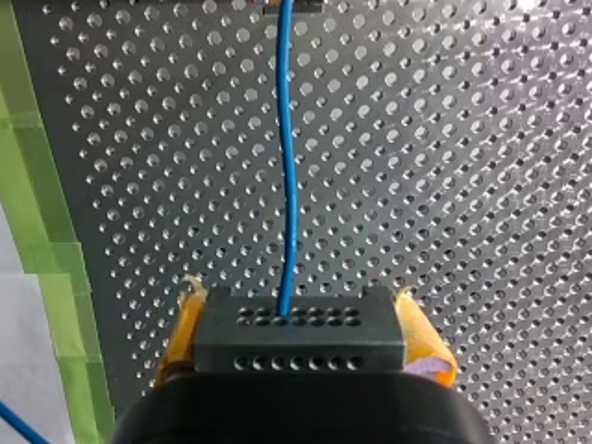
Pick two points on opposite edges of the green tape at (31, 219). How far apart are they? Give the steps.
Real size ≈ 4.9 cm
Edges: (10, 225), (67, 209)
Size in pixels = √((67 - 10)² + (225 - 209)²) = 59 px
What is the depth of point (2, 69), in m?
0.396
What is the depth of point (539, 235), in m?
0.438
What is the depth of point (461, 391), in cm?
49.9
